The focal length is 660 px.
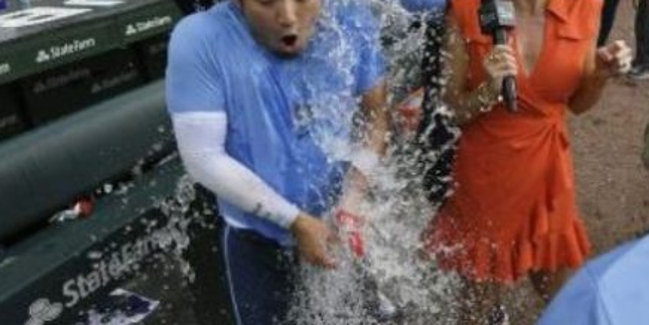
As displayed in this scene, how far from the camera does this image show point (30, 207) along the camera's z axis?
3.18 m

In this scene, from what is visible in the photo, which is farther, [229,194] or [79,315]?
[79,315]

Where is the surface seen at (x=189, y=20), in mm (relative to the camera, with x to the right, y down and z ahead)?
(-405, -432, 1961)

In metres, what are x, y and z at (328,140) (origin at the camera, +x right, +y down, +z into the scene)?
(0.01, -0.08, 2.21)

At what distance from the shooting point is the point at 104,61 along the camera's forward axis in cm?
585

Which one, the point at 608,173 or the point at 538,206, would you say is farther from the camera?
the point at 608,173

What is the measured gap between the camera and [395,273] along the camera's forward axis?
291 cm

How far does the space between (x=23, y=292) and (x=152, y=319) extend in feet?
4.76

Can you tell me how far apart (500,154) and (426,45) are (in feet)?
1.81

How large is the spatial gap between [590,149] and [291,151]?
3900 millimetres

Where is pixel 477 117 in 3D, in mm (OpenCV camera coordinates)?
(595, -180, 2524)

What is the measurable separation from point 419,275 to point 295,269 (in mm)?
789

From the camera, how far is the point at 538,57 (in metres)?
2.41

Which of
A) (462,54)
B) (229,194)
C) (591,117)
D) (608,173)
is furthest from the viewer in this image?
(591,117)

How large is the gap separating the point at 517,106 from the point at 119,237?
1580mm

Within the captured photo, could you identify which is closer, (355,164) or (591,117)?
(355,164)

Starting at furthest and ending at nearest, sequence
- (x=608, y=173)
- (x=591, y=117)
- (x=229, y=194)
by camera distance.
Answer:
(x=591, y=117)
(x=608, y=173)
(x=229, y=194)

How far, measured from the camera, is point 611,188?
469cm

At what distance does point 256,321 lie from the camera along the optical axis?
2357 millimetres

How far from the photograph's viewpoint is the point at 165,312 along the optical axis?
11.9 ft

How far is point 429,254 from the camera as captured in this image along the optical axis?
289 centimetres

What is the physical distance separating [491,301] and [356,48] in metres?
1.58

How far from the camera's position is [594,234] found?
13.6ft
